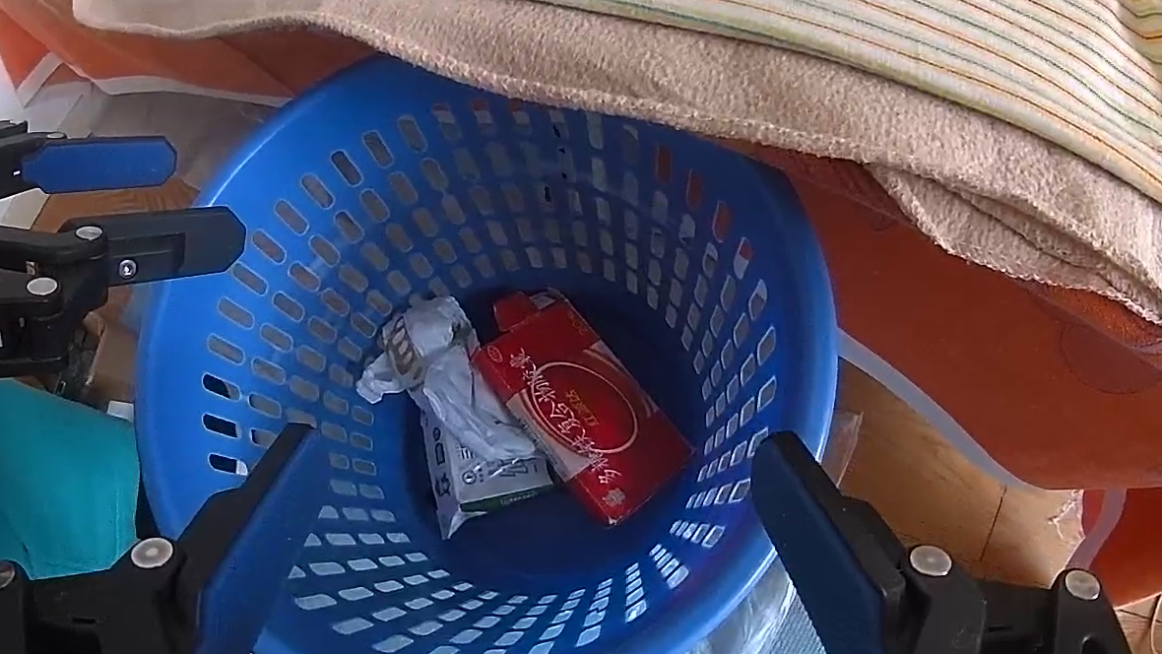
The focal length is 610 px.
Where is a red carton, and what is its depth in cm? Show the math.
Position in the image: (580, 407)
Edge pixels: (494, 306), (654, 496)
Apparent size = √((654 − 494)² + (496 − 306)²) = 248 px
Actual size ≈ 15.5 cm
Depth = focal length × actual size / apparent size = 610 × 15.5 / 248 = 38.1 cm
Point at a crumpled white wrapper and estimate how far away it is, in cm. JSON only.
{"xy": [452, 397], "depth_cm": 32.6}
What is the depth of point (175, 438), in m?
0.196
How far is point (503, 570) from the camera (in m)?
0.334
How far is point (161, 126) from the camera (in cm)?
65.7
